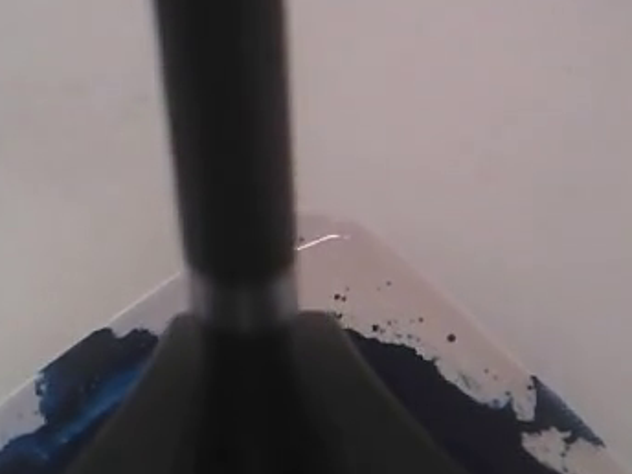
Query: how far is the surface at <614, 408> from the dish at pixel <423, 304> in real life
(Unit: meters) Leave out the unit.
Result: 0.074
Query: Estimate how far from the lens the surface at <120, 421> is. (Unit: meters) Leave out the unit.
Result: 0.091
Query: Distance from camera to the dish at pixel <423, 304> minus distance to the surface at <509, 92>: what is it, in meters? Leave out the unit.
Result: -0.068
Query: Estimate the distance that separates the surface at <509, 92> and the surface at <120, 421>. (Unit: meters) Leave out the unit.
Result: 0.349
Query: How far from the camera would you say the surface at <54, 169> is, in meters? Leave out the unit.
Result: 0.355
